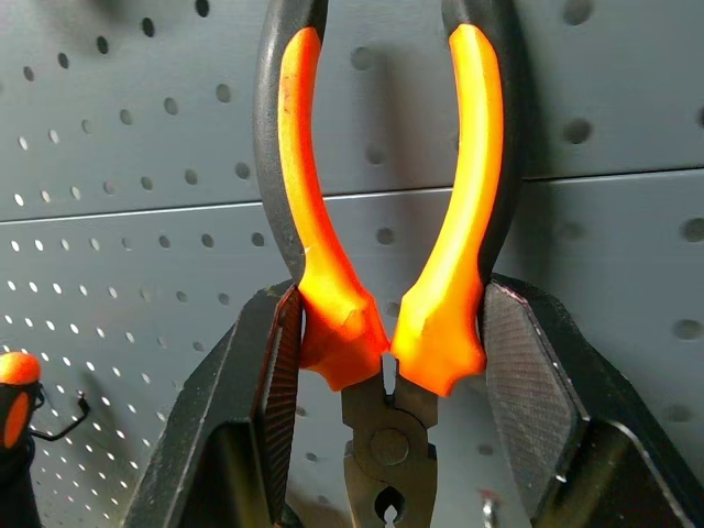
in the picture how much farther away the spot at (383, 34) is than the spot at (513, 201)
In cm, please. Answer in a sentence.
Compared with the spot at (513, 201), the spot at (383, 34) is farther from the lens by 2.4 cm.

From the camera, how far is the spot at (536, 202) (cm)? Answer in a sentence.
In this image, the depth of the spot at (536, 202) is roughly 11.0 cm.

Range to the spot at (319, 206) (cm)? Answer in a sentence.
From the viewpoint of this photo, the spot at (319, 206) is 8.7 cm away.

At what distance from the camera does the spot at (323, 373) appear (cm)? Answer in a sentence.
The distance between the lens and the spot at (323, 373) is 9.1 cm.

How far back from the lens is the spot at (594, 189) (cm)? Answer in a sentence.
The camera sees the spot at (594, 189) at a depth of 10.4 cm.

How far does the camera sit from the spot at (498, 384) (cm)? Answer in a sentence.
The spot at (498, 384) appears at a camera distance of 8.3 cm.

